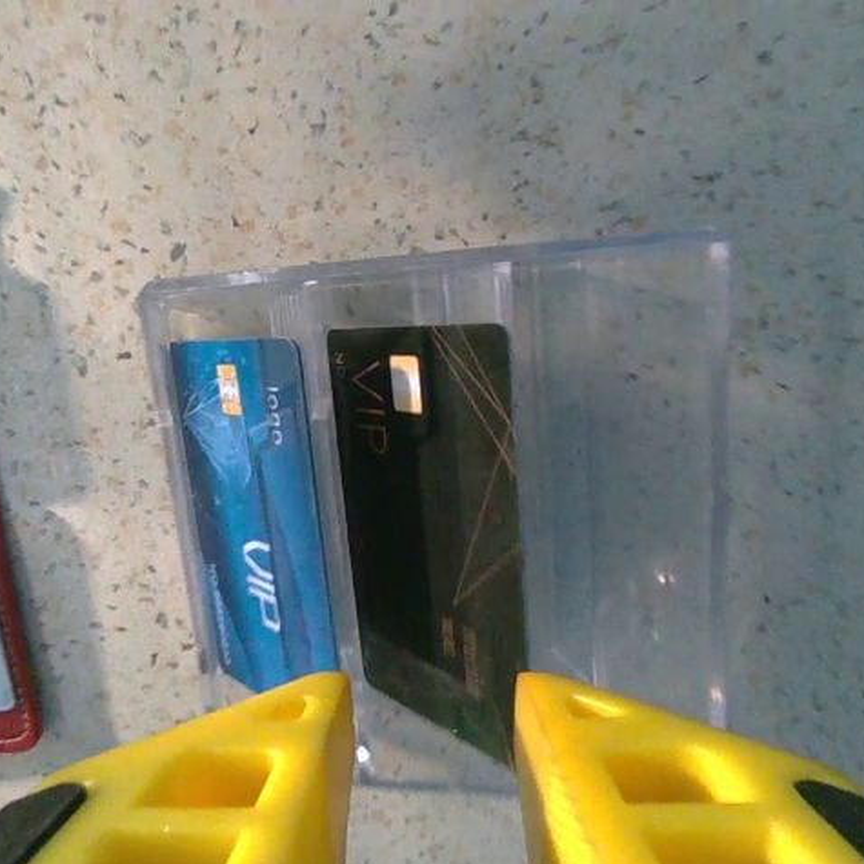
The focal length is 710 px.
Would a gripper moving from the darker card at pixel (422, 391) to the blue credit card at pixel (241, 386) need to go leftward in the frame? yes
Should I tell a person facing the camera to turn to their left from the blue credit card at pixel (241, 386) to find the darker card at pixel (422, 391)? yes
